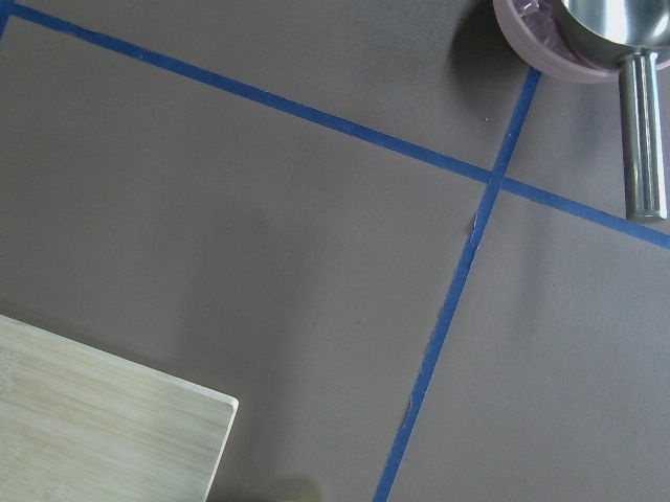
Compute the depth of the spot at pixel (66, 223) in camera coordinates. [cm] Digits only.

37.3

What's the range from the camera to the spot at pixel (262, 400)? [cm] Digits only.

37.3

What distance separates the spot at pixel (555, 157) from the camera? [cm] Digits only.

37.4

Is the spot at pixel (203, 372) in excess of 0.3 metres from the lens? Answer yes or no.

yes

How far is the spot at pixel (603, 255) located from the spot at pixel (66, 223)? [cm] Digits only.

41.6

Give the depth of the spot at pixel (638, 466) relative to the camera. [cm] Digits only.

37.4

